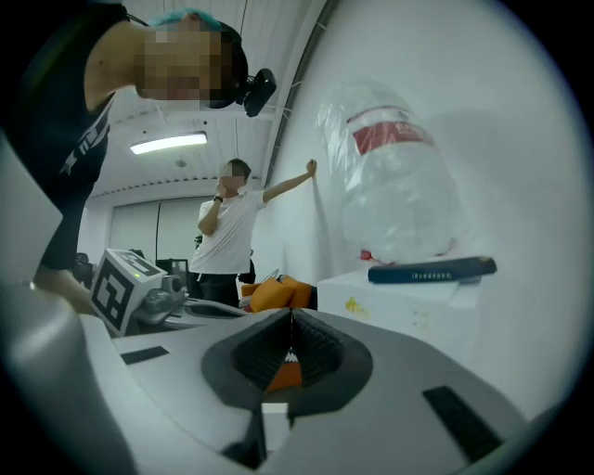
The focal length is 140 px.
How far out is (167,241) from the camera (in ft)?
8.33

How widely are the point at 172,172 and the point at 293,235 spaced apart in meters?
2.92

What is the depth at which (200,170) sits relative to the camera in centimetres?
234.8

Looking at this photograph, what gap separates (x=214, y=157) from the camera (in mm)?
2093

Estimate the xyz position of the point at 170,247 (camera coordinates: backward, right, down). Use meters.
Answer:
(-2.552, -2.852, 0.157)

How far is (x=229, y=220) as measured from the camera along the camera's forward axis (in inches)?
33.93

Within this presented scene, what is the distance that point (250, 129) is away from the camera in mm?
1675

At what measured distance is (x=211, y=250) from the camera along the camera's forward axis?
2.645 feet

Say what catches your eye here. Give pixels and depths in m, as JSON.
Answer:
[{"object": "white T-shirt", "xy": [228, 232], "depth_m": 0.850}]

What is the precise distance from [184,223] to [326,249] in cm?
334.6

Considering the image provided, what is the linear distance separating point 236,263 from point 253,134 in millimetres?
1994

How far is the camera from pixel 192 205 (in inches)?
110.65

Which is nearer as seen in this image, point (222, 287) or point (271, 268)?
point (222, 287)

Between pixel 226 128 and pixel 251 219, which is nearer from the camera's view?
pixel 251 219

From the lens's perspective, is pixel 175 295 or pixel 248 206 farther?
pixel 248 206

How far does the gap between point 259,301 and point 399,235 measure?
1.15 meters

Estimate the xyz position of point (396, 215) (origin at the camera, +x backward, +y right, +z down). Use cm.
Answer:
(-18.7, 15.4, -3.8)

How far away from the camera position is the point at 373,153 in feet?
0.62
